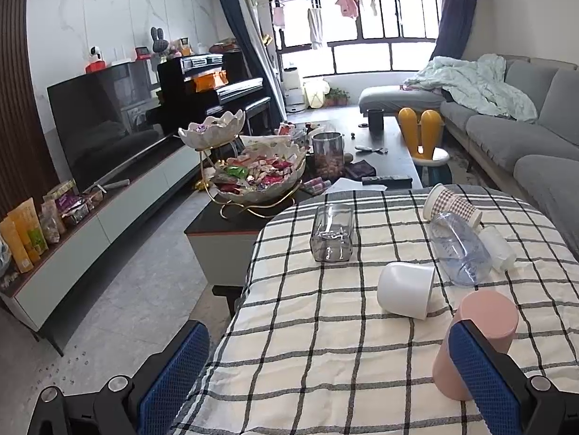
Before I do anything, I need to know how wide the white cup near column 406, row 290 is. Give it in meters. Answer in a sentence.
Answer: From the image, the width of the white cup near column 406, row 290 is estimated at 0.064 m.
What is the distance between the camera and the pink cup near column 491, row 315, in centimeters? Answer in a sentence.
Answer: From the lens, the pink cup near column 491, row 315 is about 21.6 cm away.
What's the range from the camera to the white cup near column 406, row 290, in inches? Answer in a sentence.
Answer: Along the camera's viewing axis, the white cup near column 406, row 290 is 12.8 in out.
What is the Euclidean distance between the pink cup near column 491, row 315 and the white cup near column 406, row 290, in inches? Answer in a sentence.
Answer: The estimated distance from the white cup near column 406, row 290 to the pink cup near column 491, row 315 is 4.8 in.
